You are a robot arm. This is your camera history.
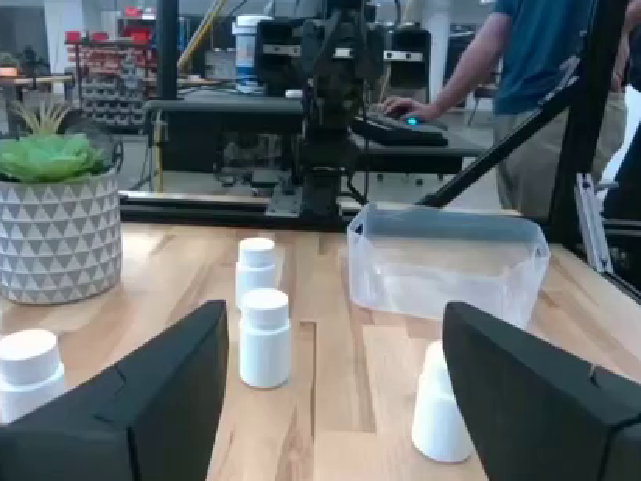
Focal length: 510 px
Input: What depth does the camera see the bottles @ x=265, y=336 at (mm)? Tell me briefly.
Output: Maybe 394 mm.
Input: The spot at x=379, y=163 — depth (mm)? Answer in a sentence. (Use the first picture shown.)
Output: I'd estimate 1314 mm.
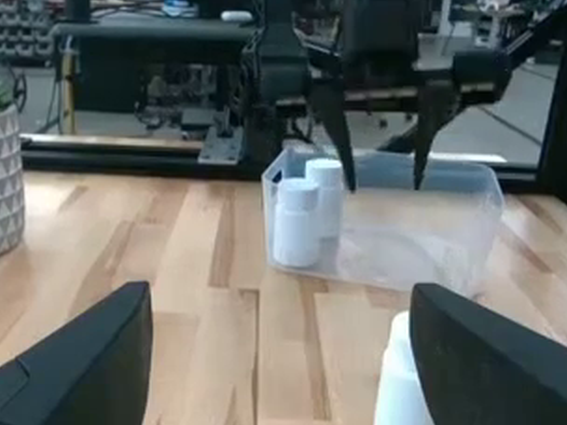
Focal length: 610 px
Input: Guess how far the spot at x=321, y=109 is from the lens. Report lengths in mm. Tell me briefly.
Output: 486 mm.
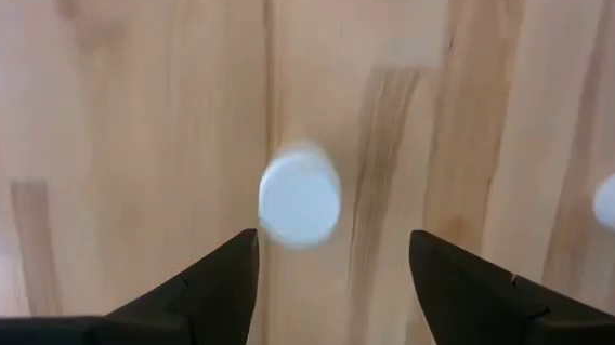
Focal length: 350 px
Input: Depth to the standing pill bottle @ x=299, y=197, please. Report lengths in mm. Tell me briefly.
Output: Around 206 mm.
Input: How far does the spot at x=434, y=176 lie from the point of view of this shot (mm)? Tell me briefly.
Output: Around 279 mm.
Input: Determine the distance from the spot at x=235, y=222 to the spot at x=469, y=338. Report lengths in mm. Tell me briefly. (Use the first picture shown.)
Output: Somewhere around 731 mm.
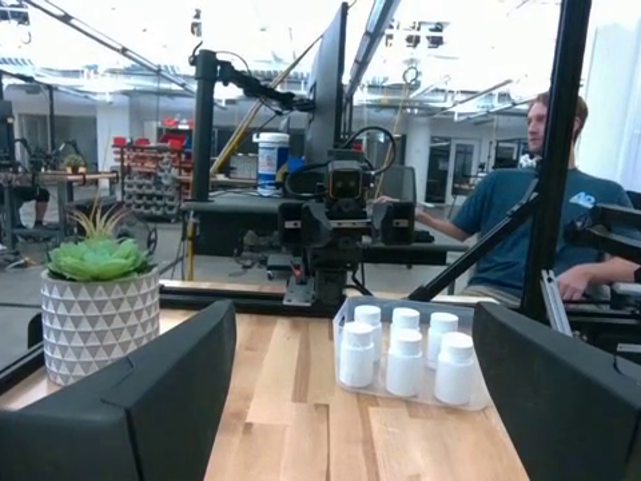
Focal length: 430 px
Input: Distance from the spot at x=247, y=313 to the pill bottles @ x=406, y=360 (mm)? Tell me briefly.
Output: Estimated: 366 mm.
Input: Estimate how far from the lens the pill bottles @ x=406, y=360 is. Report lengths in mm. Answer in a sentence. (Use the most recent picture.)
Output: The pill bottles @ x=406, y=360 sit about 520 mm away.
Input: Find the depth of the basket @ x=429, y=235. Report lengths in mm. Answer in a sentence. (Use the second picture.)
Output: It's 520 mm away.
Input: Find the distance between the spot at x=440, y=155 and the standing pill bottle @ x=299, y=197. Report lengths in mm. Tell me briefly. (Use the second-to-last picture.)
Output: Close to 132 mm.
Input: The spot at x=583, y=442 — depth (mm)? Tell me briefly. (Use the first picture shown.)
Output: Roughly 65 mm from the viewpoint.
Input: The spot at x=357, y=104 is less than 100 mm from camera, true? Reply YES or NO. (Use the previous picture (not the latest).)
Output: NO
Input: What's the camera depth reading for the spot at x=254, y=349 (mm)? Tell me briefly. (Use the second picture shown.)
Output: 444 mm, roughly.
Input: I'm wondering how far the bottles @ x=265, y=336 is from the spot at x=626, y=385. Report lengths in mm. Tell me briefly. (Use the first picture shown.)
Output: Straight line: 339 mm.
